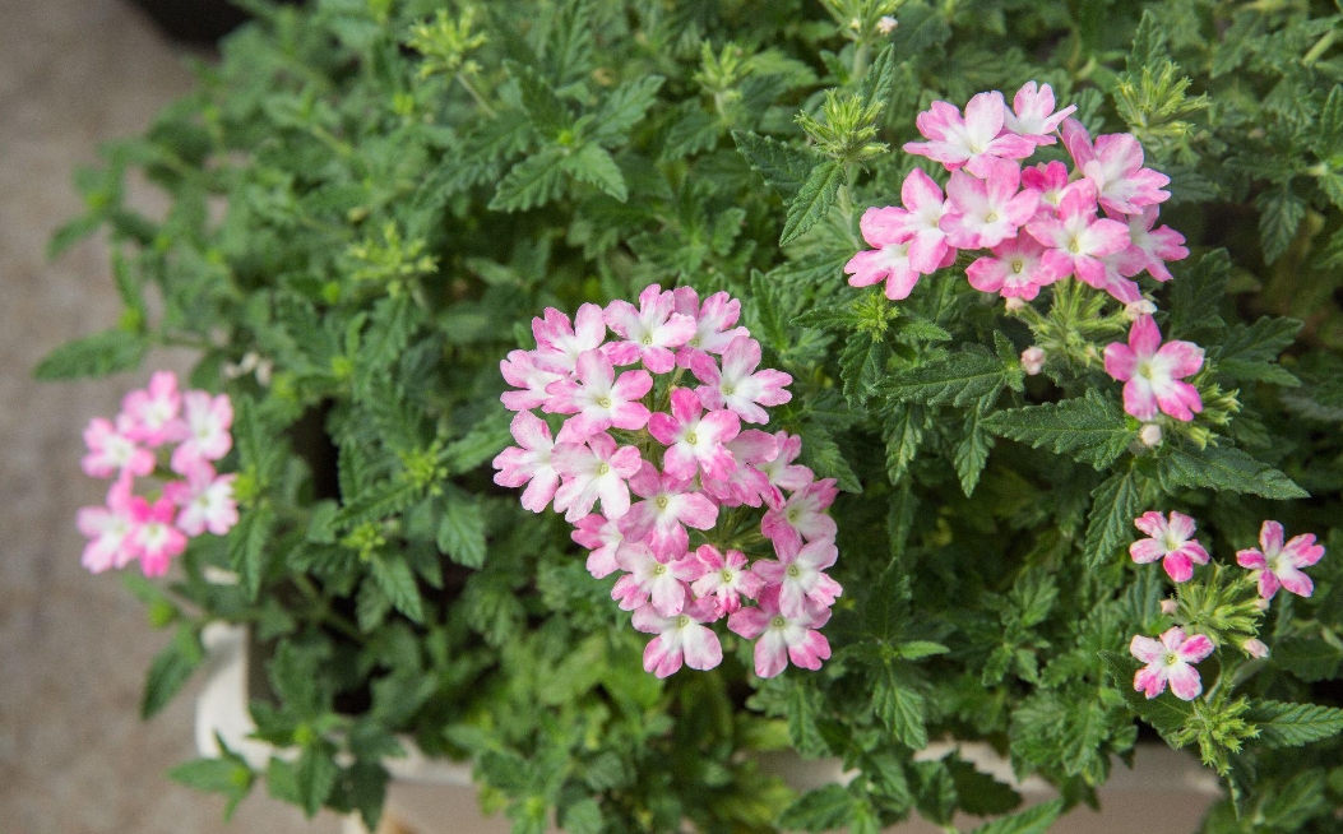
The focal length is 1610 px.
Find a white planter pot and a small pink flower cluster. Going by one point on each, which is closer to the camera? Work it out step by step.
White planter pot: pixel (454, 792), depth ≈ 36.6 cm
Small pink flower cluster: pixel (677, 476), depth ≈ 25.1 cm
Compare the depths: 25.1 < 36.6
Answer: small pink flower cluster
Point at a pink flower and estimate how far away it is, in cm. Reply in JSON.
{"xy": [968, 134], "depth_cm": 26.5}
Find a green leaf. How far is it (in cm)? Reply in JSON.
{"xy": [1069, 429], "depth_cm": 26.2}
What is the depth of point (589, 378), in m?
0.256
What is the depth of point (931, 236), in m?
0.254
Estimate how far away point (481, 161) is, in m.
0.312
